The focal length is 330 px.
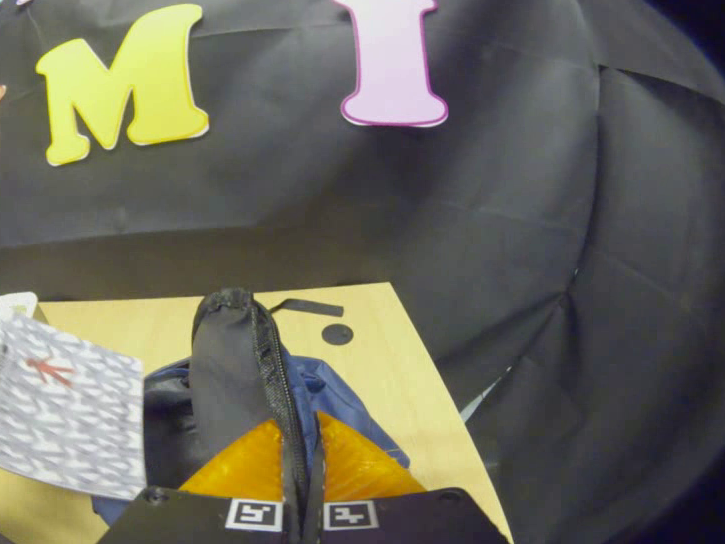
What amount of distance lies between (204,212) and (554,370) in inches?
35.16

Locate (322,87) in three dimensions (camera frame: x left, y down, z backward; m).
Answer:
(0.046, -0.332, -0.446)

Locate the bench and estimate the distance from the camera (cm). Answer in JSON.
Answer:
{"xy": [405, 388], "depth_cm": 48.9}

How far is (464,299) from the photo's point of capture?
27.73 inches

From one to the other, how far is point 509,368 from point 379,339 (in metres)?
0.48

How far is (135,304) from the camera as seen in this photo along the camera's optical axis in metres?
0.60

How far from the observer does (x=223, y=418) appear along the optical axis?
5.47 inches

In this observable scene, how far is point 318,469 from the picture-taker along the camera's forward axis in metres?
0.09

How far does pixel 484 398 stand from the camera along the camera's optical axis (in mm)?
899

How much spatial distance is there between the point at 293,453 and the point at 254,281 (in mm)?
588

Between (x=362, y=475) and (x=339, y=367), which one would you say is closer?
(x=362, y=475)

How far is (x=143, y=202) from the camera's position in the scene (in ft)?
1.61

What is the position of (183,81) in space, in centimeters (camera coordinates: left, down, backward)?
(26.4, -36.5, -39.4)

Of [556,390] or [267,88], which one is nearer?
[267,88]

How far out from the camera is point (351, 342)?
56.9cm

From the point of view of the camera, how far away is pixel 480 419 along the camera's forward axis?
2.965 feet

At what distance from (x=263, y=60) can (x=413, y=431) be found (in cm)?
67.3

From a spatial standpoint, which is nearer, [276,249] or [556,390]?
[276,249]

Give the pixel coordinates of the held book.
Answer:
[50,408]
